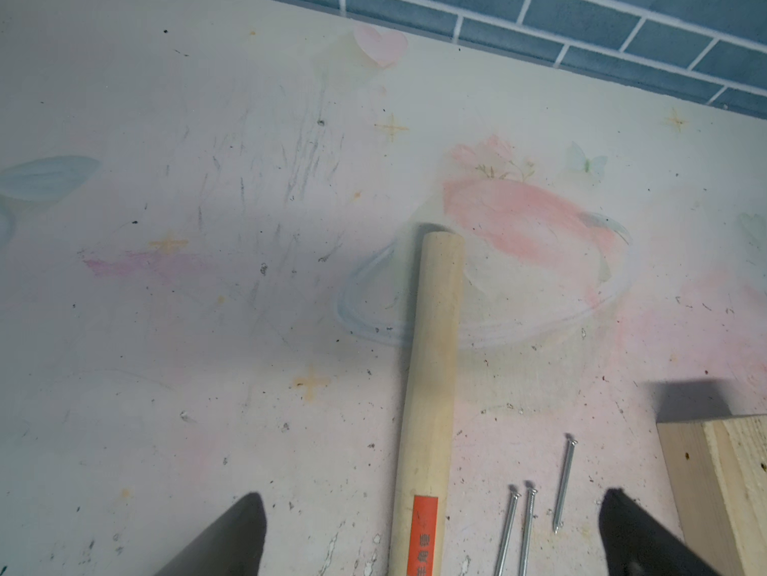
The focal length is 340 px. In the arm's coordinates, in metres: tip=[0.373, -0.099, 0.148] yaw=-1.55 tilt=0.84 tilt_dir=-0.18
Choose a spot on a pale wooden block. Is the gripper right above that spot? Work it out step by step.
Pale wooden block: pixel (751, 515)
Going straight down, the gripper lands at: (384, 462)
Offset right in the picture: about 0.234 m
Offset up in the picture: about -0.030 m
Picture right, in the arm's axes = (cos(yaw), sin(yaw)) = (cos(-1.55), sin(-1.55)) = (0.021, -1.000)
Picture up, in the arm's axes = (-sin(yaw), cos(yaw)) = (1.000, 0.021)
Move = offset right * picture right + offset up * picture up = 0.234 * (0.021, -1.000) + (-0.030) * (1.000, 0.021) = (-0.025, -0.235) m
New position = tip + move = (0.373, -0.099) + (-0.025, -0.235) = (0.348, -0.334) m
Distance to move = sqrt((-0.025)^2 + (-0.235)^2) = 0.236 m
Lined up (within 0.02 m)? 0.236 >= 0.02, so no
